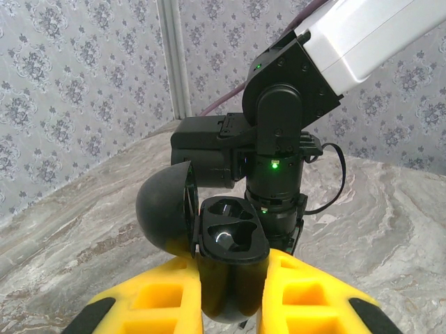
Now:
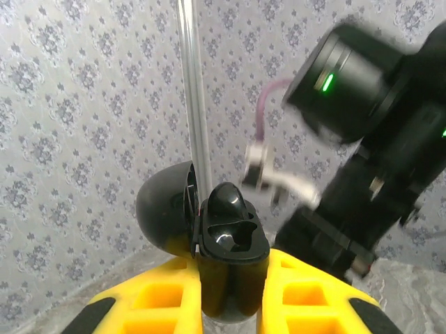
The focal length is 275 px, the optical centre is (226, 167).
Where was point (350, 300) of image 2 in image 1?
on the gripper
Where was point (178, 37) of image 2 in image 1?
out of view
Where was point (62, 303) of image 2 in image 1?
[38, 202]
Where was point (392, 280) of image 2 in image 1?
[362, 175]
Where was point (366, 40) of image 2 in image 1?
moved
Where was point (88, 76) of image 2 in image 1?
out of view
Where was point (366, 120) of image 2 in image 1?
moved
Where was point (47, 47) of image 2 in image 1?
out of view
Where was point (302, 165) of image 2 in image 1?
hidden
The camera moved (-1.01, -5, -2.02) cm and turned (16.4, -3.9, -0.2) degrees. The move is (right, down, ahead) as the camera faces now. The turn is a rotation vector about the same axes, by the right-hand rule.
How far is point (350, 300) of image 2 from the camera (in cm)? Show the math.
Same point in image 1: it moves with the camera, so can't triangulate
Depth ≈ 6.1 cm
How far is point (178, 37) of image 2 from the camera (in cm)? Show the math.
Same point in image 1: out of view, so can't triangulate
Depth ≈ 76.5 cm
